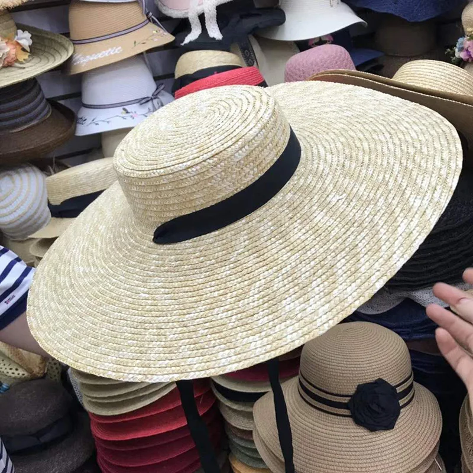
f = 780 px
Physically, the straw hat crown seen at column 199, row 152 is about 199 millimeters in length.
Lengthwise, the wide-brim beige hat seen at column 252, row 253 comes in at around 521 millimeters.
The actual distance between the straw hat crown seen at column 199, row 152 and the wide-brim beige hat seen at column 252, row 253 is close to 125 millimeters.
